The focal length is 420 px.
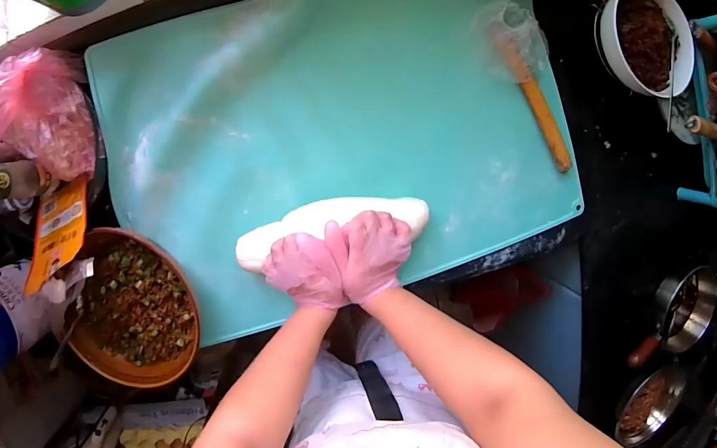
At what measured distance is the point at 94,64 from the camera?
475 mm

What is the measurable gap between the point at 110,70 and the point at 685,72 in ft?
2.754

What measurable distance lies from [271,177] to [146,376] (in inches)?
14.37

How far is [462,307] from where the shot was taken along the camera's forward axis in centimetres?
137.0

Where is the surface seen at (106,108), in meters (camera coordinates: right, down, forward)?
(-0.360, -0.159, 0.500)

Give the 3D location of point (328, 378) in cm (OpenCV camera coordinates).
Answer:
(-5.0, 26.5, 67.8)

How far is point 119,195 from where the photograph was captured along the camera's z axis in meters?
0.532

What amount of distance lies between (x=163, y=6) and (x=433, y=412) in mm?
633

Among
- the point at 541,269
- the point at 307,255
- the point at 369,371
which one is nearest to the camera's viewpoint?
the point at 307,255

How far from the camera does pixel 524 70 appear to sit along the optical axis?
547 mm

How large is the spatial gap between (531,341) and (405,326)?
0.596 m

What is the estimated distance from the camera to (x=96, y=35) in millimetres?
451

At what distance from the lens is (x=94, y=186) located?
1.640 ft

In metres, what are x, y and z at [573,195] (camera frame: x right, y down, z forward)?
(0.354, -0.041, 0.619)

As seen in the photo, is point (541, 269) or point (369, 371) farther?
point (541, 269)

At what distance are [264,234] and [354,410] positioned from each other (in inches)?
9.79

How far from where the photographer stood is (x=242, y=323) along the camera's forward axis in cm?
59.4

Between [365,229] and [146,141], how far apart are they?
33.1 cm

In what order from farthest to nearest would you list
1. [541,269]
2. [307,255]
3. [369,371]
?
1. [541,269]
2. [369,371]
3. [307,255]

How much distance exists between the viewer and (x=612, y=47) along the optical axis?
0.456m

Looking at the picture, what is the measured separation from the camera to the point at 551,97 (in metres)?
0.571
